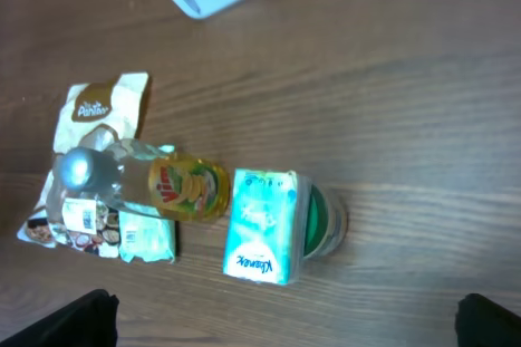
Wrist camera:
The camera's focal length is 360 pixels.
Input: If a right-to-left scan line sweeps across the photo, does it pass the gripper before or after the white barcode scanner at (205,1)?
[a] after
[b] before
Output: b
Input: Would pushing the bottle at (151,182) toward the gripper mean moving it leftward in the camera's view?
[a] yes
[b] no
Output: b
